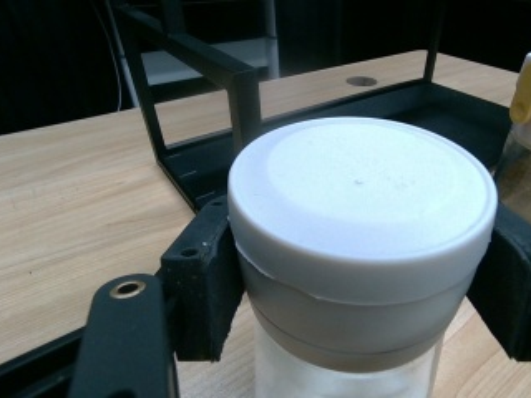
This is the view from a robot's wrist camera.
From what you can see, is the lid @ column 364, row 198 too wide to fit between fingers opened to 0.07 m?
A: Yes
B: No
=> B
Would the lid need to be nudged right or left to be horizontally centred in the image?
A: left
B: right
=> A
